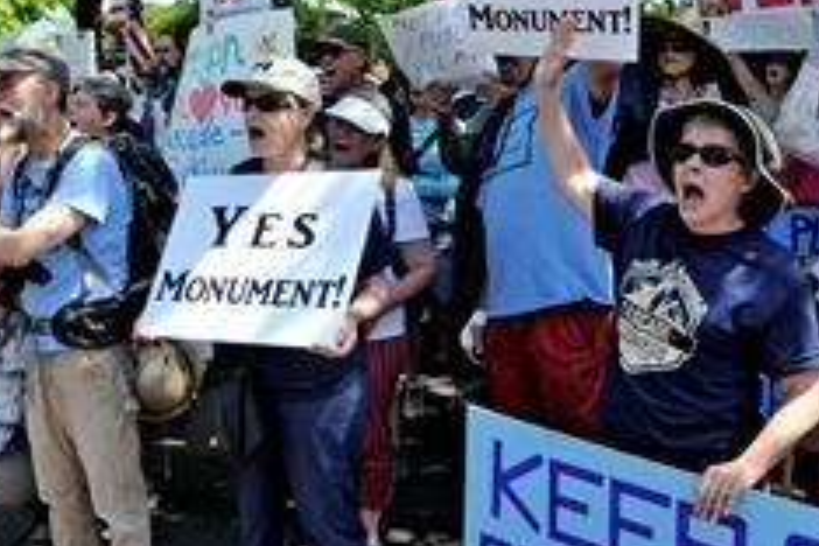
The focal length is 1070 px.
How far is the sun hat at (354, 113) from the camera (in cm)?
340.1
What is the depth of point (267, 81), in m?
2.790
